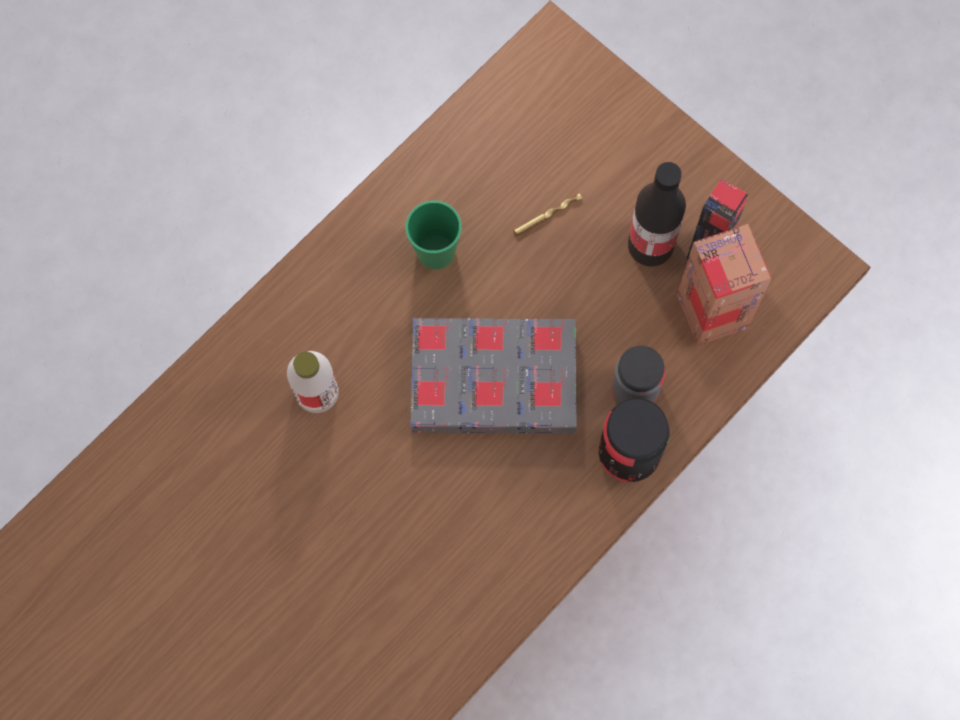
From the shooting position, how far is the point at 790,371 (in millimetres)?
2700

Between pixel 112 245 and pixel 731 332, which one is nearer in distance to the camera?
pixel 731 332

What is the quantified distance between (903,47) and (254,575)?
1571 millimetres

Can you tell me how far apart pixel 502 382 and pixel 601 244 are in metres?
0.235

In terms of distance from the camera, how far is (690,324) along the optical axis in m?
2.064

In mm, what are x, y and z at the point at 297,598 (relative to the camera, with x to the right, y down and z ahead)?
(-221, 289, 1980)

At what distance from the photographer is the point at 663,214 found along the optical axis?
1946mm

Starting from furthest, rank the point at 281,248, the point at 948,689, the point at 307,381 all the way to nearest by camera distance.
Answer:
the point at 281,248
the point at 948,689
the point at 307,381

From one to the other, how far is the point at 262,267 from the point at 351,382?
2.486 feet

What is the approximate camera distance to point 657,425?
1905 millimetres

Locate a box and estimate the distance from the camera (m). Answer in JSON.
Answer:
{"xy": [723, 284], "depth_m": 1.887}

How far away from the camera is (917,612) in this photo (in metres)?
2.584

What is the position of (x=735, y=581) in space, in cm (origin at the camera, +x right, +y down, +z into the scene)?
(40.7, 35.3, 260.1)

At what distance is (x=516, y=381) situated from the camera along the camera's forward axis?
202.2cm

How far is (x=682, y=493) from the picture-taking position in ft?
8.671

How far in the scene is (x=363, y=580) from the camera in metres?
1.985

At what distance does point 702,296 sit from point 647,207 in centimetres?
12.5

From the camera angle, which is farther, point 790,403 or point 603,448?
point 790,403
